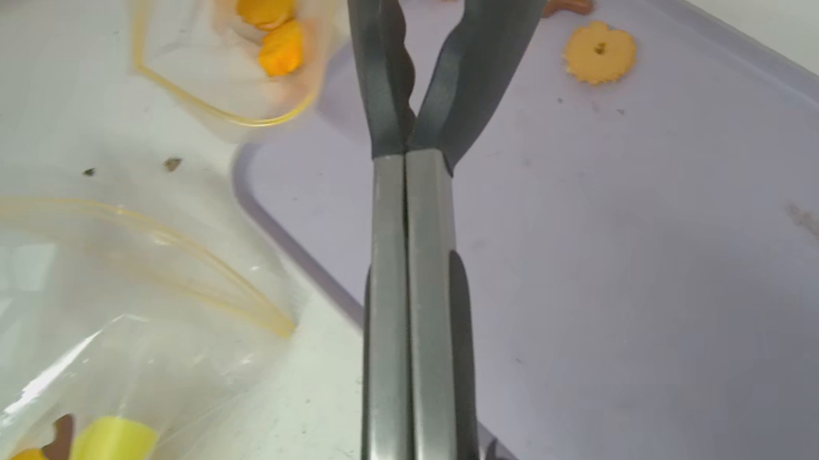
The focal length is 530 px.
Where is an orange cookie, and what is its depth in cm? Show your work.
Pixel: (600, 49)
Opposite edges: (568, 42), (631, 67)
Span in the image = √((631 - 568)² + (67 - 42)²) = 68 px
Actual span ≈ 4.0 cm
Distance = focal length × actual span / span in the image = 530 × 4.0 / 68 = 31.2 cm
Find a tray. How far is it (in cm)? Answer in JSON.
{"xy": [783, 316], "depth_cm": 26.2}
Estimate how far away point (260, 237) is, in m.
0.298
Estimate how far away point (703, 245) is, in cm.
27.9
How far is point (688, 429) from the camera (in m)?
0.246
